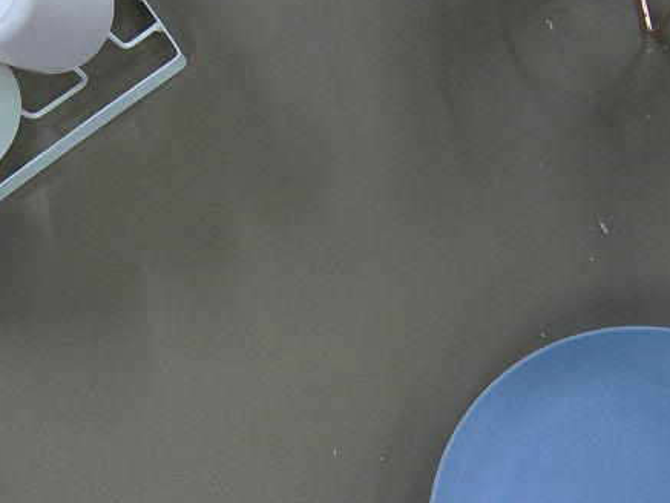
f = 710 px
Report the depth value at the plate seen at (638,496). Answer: roughly 388 mm
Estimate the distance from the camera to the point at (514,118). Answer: roughly 431 mm
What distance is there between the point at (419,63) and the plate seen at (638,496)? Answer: roughly 280 mm
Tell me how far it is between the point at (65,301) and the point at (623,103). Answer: roughly 357 mm
